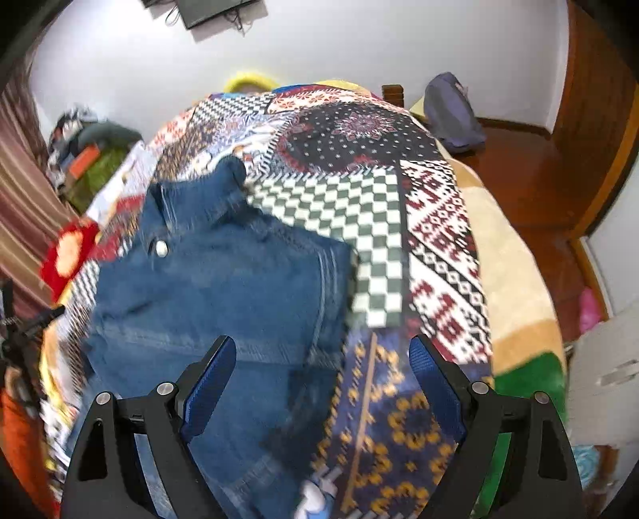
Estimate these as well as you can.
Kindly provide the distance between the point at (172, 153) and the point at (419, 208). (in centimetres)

59.5 centimeters

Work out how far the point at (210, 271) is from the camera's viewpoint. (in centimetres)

24.9 centimeters, roughly.

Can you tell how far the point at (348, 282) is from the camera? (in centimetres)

Maybe 21.7 centimeters.

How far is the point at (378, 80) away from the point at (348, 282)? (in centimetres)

Somewhere around 139.7 centimeters.

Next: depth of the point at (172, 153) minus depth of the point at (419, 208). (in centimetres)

Depth difference is 25.7 centimeters.

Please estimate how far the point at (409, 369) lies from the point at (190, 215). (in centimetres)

Roughly 29.4 centimeters in a straight line.

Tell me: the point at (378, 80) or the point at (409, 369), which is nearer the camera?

It's the point at (409, 369).

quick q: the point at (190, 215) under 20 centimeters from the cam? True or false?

False.

